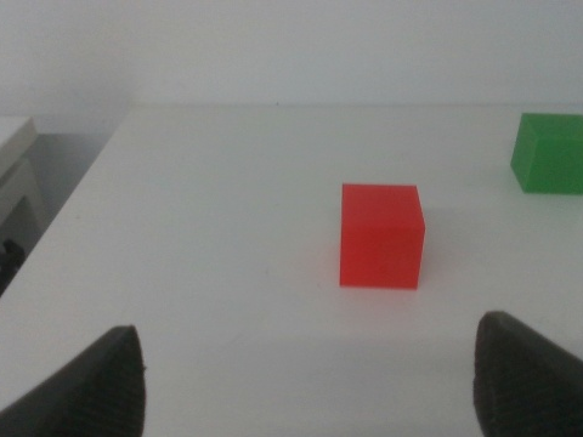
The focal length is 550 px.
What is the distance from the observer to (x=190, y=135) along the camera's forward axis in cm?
58.9

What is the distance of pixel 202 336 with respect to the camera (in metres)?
0.335

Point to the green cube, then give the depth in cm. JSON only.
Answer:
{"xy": [558, 154], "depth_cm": 44.8}

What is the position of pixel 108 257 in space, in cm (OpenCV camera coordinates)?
(-13.3, 2.9, 40.4)

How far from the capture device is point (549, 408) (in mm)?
89

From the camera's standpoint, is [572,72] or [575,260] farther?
[572,72]

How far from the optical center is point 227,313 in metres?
0.351

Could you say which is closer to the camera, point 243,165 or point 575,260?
point 575,260

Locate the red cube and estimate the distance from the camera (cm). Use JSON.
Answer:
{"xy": [381, 237], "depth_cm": 34.5}

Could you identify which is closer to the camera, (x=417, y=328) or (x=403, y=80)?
(x=417, y=328)

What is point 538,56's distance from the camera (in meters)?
0.597

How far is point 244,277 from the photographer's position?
0.381 metres

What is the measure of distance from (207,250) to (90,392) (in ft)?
1.040

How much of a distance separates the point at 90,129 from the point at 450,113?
0.422m

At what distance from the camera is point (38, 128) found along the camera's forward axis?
664mm

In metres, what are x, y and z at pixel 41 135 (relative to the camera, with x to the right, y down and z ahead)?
(-0.300, -0.100, 0.668)

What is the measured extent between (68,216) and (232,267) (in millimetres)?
159

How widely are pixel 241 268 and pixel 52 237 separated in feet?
0.512

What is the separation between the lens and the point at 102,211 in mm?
460
